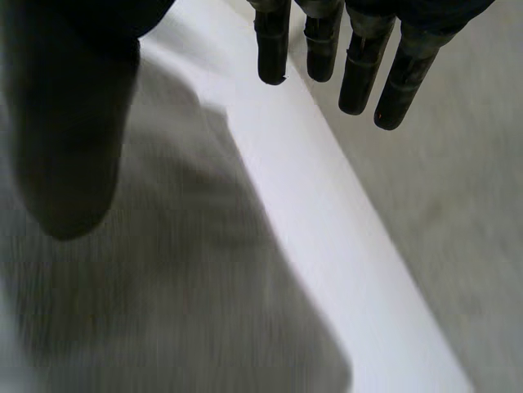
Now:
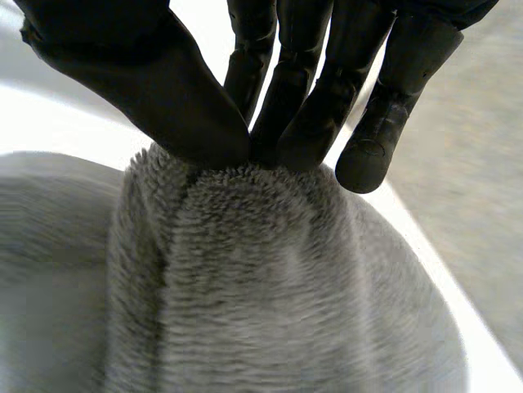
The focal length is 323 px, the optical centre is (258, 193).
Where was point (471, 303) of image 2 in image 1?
[377, 212]
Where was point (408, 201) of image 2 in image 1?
[335, 126]
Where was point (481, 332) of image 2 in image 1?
[380, 232]
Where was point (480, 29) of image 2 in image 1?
out of view
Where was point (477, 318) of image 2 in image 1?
[379, 222]
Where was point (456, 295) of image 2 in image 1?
[364, 204]
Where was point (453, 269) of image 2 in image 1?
[366, 185]
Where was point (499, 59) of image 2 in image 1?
out of view
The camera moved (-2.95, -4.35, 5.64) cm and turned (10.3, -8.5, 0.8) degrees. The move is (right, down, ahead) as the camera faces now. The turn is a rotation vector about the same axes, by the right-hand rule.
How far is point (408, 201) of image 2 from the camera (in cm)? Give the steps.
In image 1: (335, 126)
Lens distortion: small
Without the rotation = (335, 126) rotated by (-10.3, 8.5, -0.8) degrees = (385, 182)
Shift in x = 385 - 408 = -23 px
Pixels from centre = 385 - 258 = 127 px
Depth = (focal length * move right - pixels from centre * move ahead) / shift = (323 * (-2.95) - 127 * 5.64) / (-23) = (-952.85 - 716.28) / (-23) = -1669.13 / (-23) = 72.6 cm
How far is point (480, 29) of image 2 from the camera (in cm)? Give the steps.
In image 1: out of view, so can't triangulate
Depth ~ 69.2 cm
